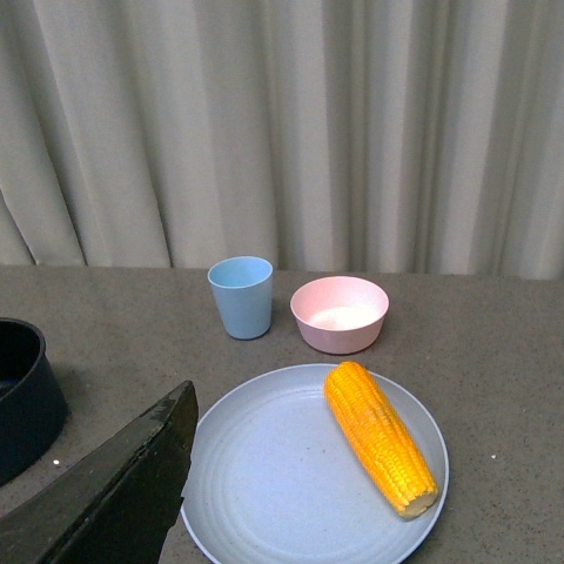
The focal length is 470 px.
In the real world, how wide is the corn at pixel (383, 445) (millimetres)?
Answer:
Maybe 46 mm.
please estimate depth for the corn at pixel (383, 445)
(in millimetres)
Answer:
Roughly 379 mm from the viewpoint.
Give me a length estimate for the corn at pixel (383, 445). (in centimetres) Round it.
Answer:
About 15 cm, I think.
